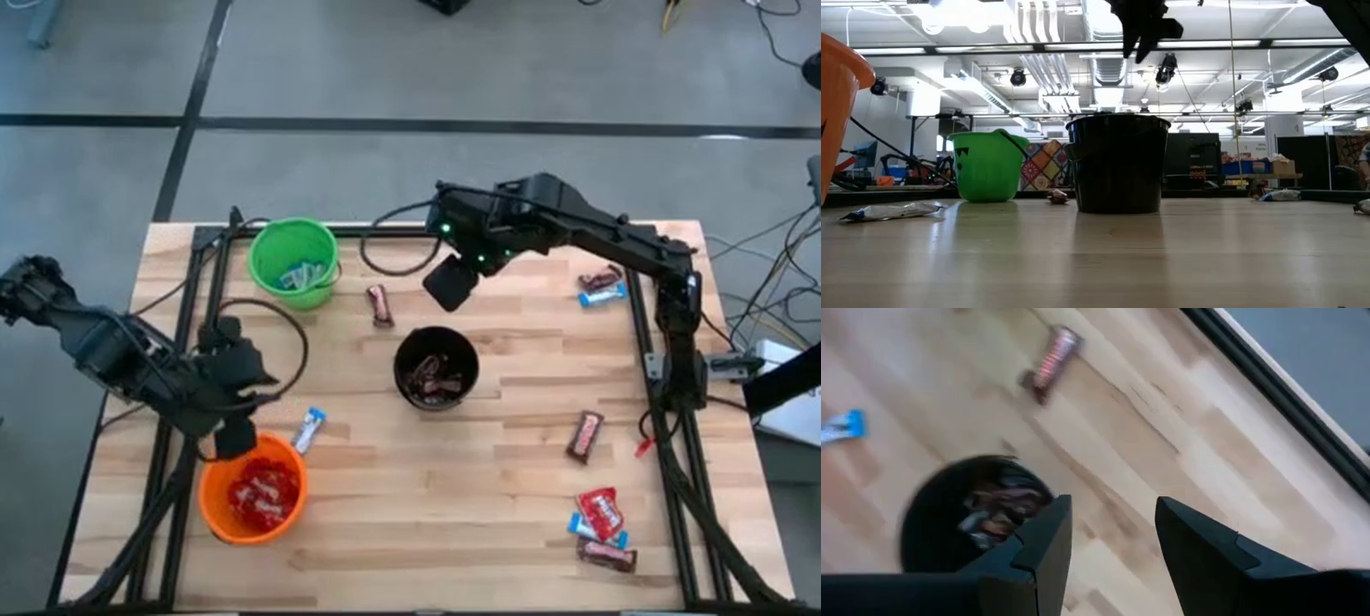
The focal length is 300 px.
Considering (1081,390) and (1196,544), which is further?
(1081,390)

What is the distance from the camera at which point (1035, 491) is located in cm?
34.0

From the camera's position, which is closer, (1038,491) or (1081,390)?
(1038,491)

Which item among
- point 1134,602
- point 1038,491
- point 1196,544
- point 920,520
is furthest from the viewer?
point 1134,602

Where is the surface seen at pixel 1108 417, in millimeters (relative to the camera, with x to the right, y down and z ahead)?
(16, -55, 375)

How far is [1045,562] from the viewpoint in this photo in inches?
2.62

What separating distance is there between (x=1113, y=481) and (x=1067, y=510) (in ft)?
0.923

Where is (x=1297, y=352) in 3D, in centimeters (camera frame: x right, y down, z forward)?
(82.5, -44.4, 121.7)

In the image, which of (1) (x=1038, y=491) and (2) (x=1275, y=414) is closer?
(1) (x=1038, y=491)

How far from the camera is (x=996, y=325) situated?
0.377 m

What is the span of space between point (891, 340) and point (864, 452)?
0.144m

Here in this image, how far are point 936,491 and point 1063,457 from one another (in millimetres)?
148

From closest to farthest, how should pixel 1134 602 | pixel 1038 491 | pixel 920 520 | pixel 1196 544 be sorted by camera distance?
1. pixel 1196 544
2. pixel 920 520
3. pixel 1038 491
4. pixel 1134 602

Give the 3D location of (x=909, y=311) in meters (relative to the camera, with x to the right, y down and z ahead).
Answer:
(-0.235, -0.190, 0.377)

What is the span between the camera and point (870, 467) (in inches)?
14.54

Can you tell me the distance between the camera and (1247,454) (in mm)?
375

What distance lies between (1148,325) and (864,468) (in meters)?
0.396

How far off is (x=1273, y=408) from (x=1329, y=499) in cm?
13.4

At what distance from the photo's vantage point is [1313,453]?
37.6cm

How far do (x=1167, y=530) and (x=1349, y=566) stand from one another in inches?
16.35

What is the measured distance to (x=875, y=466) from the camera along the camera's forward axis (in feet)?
1.212

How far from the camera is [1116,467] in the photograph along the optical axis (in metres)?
0.373

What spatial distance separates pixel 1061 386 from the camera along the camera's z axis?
1.232 feet
